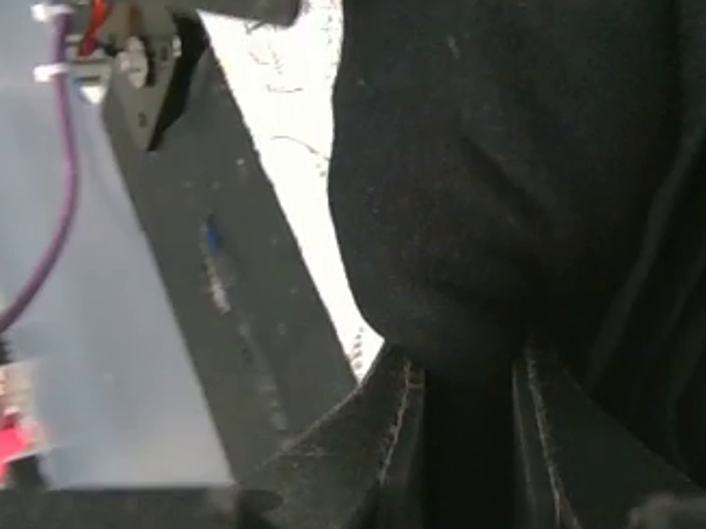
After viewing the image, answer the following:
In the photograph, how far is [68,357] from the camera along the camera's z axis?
55.6cm

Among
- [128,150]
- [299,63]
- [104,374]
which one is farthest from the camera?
[104,374]

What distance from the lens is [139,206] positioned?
0.386m

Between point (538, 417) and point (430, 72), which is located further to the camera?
point (430, 72)

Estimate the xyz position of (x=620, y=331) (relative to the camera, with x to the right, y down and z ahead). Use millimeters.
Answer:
(38, 10, 118)

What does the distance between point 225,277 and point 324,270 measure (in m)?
0.077

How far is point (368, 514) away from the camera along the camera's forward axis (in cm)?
6.8

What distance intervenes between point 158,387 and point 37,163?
19.9 cm

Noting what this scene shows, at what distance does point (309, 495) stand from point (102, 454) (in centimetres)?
47.7

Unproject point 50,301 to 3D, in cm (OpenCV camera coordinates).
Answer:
(-18.8, 2.2, 56.9)

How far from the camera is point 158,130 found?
1.123 feet

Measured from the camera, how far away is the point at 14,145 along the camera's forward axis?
578 millimetres

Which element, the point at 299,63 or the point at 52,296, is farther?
the point at 52,296

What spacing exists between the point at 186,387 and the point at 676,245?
0.946 ft

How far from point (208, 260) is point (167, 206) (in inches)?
1.63

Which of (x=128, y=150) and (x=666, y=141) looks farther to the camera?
(x=128, y=150)

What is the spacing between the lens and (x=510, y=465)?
12.3cm

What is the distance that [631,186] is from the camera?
11.2cm

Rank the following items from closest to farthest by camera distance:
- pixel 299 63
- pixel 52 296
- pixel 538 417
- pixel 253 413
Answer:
1. pixel 538 417
2. pixel 299 63
3. pixel 253 413
4. pixel 52 296

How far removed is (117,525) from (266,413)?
0.903 ft

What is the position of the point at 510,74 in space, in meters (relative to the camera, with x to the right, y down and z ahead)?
(0.022, -0.026, 0.113)

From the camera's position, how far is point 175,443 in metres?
0.403

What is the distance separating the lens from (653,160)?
0.112 metres
